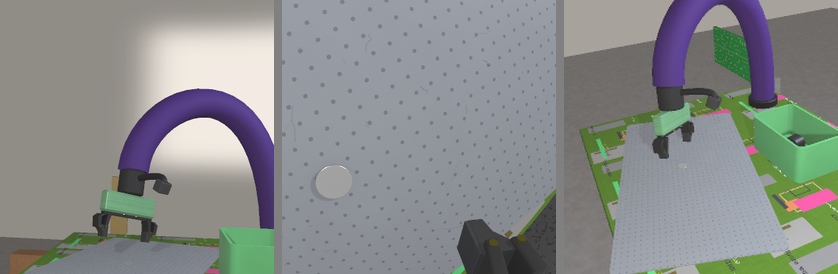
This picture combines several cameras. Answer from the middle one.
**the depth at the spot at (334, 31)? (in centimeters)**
Roughly 13.7 cm from the viewpoint.

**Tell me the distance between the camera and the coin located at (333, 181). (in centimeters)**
Estimated at 16.0 cm.

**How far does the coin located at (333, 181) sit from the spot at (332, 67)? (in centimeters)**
Looks like 6.8 cm.

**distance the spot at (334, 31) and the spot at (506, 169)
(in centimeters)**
Roughly 16.5 cm in a straight line.

